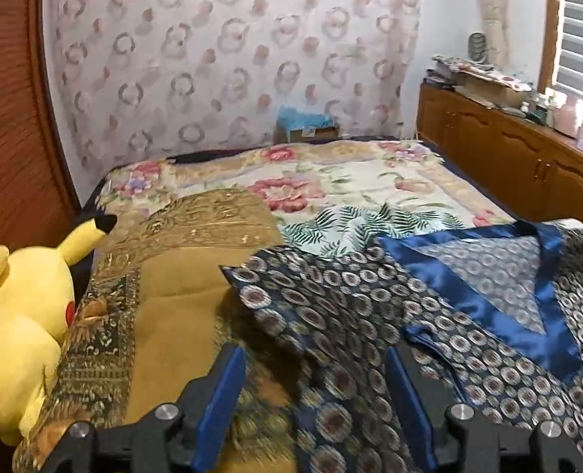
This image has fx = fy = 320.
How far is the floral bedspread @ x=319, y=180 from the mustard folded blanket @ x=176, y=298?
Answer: About 925 mm.
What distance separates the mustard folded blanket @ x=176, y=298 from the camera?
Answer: About 193 mm.
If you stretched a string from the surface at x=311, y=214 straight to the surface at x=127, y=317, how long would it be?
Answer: About 708 mm.
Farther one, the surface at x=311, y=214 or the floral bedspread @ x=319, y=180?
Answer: The floral bedspread @ x=319, y=180.
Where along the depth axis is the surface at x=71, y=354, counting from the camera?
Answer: About 163 mm.
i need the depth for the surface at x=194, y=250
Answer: About 231 mm.
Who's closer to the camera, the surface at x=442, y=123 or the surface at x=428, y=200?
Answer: The surface at x=428, y=200.
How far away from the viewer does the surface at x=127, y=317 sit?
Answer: About 184 mm.
